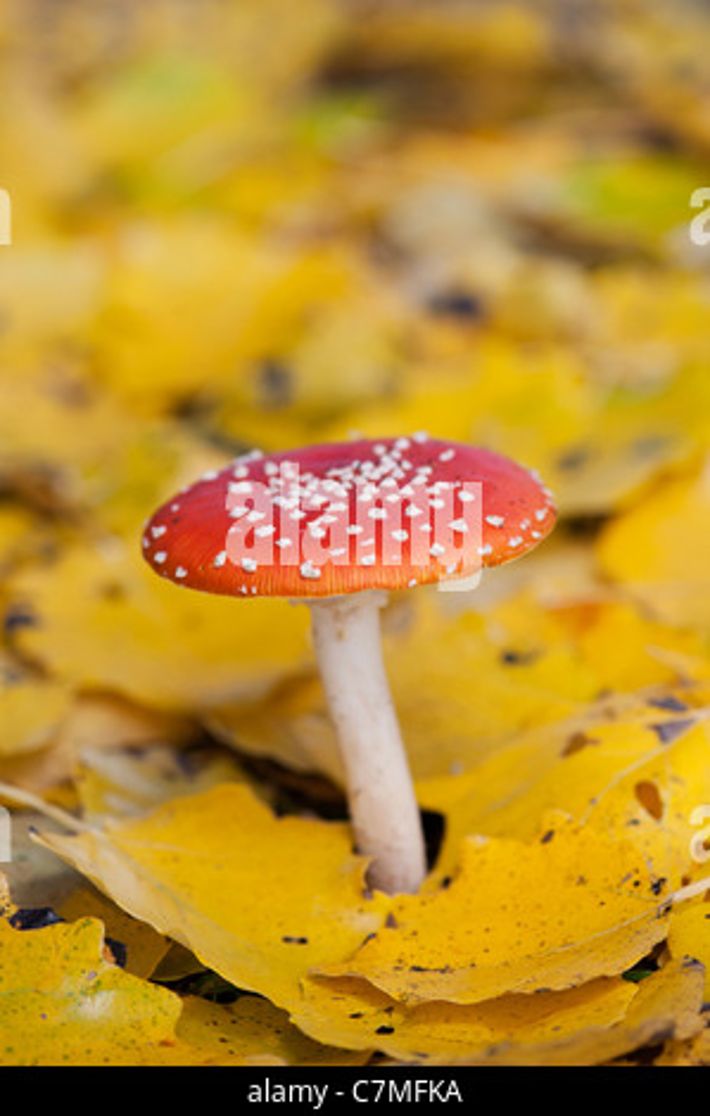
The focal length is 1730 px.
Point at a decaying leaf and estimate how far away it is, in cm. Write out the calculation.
Pixel: (516, 922)
Opposite edges: (321, 974), (651, 884)
Size in the image = √((651 - 321)² + (974 - 884)²) = 342 px
True size ≈ 7.7 cm
Distance from the camera = focal length × true size / size in the image = 1730 × 7.7 / 342 = 39.0 cm
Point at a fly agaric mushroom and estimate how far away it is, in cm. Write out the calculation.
Pixel: (352, 573)
Opposite edges: (338, 445), (400, 891)
Size in the image = √((400 - 338)² + (891 - 445)²) = 450 px
True size ≈ 10.5 cm
Distance from the camera = focal length × true size / size in the image = 1730 × 10.5 / 450 = 40.4 cm
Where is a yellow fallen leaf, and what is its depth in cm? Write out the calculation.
Pixel: (236, 886)
Opposite edges: (43, 834), (376, 927)
Size in the image = √((376 - 43)² + (927 - 834)²) = 346 px
True size ≈ 8.3 cm
Distance from the camera = focal length × true size / size in the image = 1730 × 8.3 / 346 = 41.5 cm
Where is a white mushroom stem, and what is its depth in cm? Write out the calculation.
Pixel: (369, 739)
Opposite edges: (338, 597), (402, 891)
Size in the image = √((402 - 338)² + (891 - 597)²) = 301 px
True size ≈ 7.6 cm
Distance from the camera = focal length × true size / size in the image = 1730 × 7.6 / 301 = 43.7 cm
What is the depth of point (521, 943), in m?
0.39
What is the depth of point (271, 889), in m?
0.42
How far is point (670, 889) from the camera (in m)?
0.39
